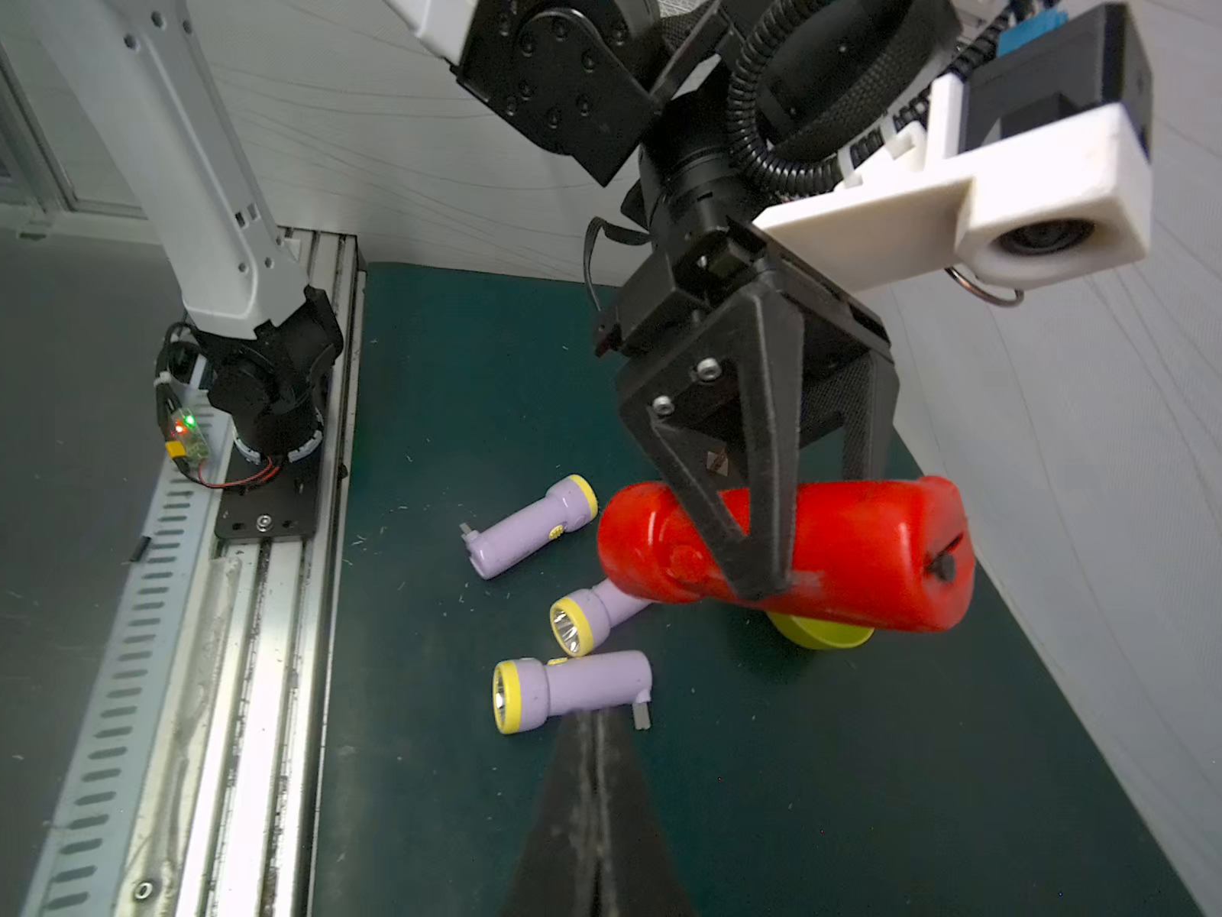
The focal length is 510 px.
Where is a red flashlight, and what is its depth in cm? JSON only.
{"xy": [881, 539], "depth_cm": 12.3}
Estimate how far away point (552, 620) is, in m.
0.439
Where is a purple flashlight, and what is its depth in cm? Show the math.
Location: (560, 513)
Edge pixels: (468, 554), (595, 497)
Span in pixels = √((595 − 468)² + (554 − 497)²) = 139 px
True span ≈ 13.2 cm
Depth = focal length × true span / span in pixels = 510 × 13.2 / 139 = 48.4 cm
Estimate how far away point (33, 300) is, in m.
0.488
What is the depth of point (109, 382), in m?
0.462
